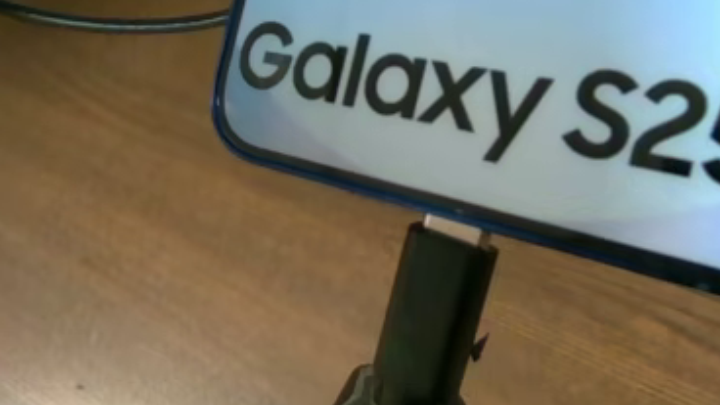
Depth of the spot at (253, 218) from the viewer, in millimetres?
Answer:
around 390 millimetres
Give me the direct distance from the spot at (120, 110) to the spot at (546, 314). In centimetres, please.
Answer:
around 34.5 centimetres
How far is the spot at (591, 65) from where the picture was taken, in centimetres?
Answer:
around 6.2 centimetres
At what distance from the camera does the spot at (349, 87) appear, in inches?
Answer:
around 3.0 inches
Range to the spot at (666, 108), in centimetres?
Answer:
around 5.8 centimetres
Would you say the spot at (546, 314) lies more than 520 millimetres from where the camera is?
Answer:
no
